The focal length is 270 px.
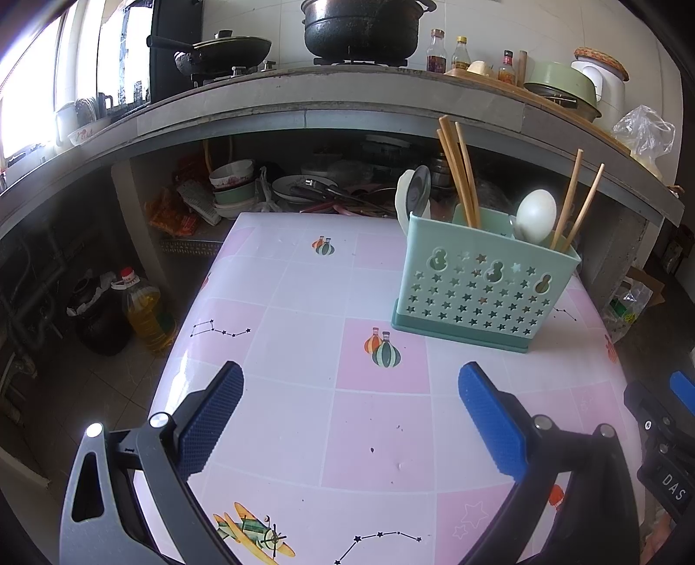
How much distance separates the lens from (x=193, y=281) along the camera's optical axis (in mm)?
886

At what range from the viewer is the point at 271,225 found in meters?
0.489

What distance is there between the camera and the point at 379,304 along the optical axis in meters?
0.345

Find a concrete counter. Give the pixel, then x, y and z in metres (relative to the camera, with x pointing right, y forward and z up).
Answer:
(304, 104), at (-0.071, 0.357, 0.310)

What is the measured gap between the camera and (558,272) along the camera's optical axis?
20.5 cm

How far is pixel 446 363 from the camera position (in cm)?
27.6

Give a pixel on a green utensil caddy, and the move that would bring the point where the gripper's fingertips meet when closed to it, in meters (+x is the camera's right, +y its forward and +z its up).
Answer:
(478, 287), offset (0.132, 0.117, 0.040)

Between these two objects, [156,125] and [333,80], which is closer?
[333,80]

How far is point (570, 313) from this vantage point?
33.1 cm

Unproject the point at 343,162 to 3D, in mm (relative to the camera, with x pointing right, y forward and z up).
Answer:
(-14, 785, 417)

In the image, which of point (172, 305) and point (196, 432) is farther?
point (172, 305)

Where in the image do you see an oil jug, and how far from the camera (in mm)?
(146,308), 683 mm

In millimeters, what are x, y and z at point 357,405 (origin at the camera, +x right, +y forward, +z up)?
(9, 240, -108)

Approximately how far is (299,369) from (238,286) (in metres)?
0.164

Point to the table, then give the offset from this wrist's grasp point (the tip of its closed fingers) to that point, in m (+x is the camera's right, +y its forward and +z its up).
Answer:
[304, 417], offset (-0.040, 0.097, -0.082)

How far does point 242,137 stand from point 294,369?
1.043 metres

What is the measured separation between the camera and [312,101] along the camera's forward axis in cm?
35.2

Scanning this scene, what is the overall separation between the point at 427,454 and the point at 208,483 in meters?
0.198

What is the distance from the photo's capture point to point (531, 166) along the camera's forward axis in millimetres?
723

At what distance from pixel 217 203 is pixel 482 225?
771mm

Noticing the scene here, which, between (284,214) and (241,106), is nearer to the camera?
(241,106)
